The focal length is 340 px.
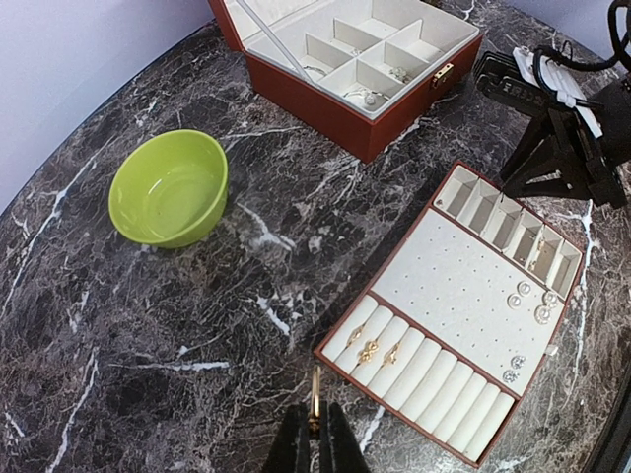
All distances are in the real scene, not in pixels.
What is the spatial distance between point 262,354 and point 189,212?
0.143 m

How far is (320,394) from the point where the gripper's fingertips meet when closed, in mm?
159

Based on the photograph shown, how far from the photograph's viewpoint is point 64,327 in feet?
0.887

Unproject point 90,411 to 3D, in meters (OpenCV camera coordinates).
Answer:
(-0.198, 0.159, 0.237)

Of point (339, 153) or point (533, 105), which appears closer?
point (533, 105)

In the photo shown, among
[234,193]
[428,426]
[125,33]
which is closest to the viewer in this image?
[428,426]

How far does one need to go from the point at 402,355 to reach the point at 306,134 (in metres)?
0.231

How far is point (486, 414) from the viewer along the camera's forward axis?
0.199 metres

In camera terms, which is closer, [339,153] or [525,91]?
[525,91]

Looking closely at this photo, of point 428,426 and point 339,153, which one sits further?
point 339,153

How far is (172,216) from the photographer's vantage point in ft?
0.982

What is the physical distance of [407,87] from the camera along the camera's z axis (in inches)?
10.84

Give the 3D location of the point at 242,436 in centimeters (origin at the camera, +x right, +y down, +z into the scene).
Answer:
(-5.0, 15.3, 22.7)

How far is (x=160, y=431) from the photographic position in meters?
0.230

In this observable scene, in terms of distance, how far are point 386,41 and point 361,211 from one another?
214 mm

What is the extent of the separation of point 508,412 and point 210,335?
0.795 feet

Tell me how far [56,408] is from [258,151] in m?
0.334

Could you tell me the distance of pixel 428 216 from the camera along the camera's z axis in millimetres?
266

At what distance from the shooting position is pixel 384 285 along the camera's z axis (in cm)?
24.6

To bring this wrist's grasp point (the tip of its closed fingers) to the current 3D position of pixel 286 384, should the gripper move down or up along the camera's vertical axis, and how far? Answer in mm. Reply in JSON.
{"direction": "down", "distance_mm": 58}

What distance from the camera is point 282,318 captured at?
0.866 ft

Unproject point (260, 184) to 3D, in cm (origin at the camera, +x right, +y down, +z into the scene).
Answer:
(-4.4, -5.0, 31.7)

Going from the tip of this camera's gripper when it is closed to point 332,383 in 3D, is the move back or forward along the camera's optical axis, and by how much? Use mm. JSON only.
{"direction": "forward", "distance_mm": 148}

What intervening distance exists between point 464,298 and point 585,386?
15.9cm

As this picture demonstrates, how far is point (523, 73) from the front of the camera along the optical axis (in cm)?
16.0

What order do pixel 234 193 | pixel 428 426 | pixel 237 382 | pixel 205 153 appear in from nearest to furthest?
1. pixel 428 426
2. pixel 237 382
3. pixel 205 153
4. pixel 234 193

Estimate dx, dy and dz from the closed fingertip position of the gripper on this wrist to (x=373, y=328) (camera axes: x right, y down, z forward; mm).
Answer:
(45, 11, 141)
